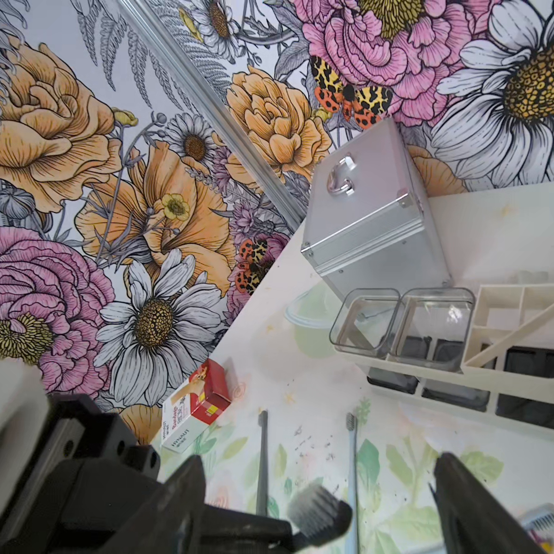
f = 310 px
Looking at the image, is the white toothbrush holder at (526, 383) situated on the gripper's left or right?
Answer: right
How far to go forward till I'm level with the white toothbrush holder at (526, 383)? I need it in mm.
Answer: 114 millimetres
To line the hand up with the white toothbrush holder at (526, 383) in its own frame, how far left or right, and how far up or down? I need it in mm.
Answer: right by 151 millimetres / down by 72 millimetres
